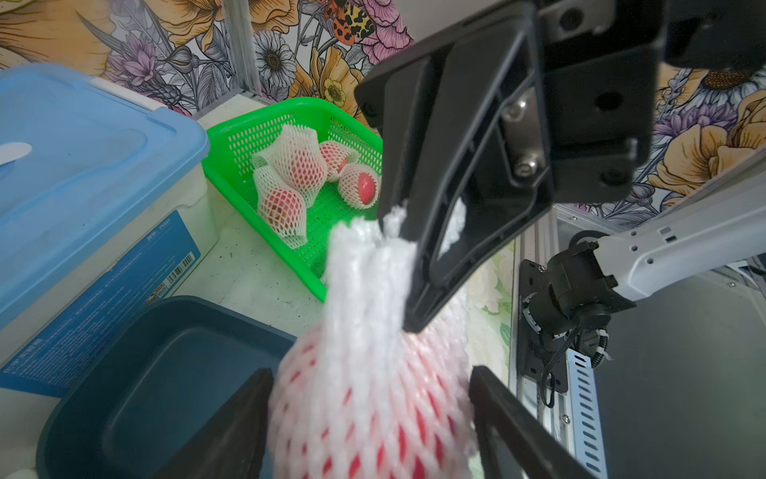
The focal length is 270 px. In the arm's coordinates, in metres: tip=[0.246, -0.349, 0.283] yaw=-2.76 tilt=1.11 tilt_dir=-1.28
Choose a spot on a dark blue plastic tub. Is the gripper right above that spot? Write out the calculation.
Dark blue plastic tub: at (200, 302)
Where the gripper would land: (375, 383)
Gap right in the image ≈ -0.161 m
Gap up in the image ≈ 0.104 m
Image right, in the arm's axes = (cos(yaw), sin(yaw)) = (cos(-2.76), sin(-2.76)) = (-0.928, -0.372)
Image up, in the arm's axes = (-sin(yaw), cos(yaw)) = (0.372, -0.928)
Move = gap right × image right + gap up × image up = -0.161 × (-0.928, -0.372) + 0.104 × (0.372, -0.928) = (0.188, -0.037) m
Target = tip + move = (0.246, -0.349) + (0.188, -0.037) = (0.434, -0.386) m
Length of the move = √(0.188² + (-0.037)²) = 0.192 m
Lined up (within 0.02 m)? 0.192 ≥ 0.02, so no
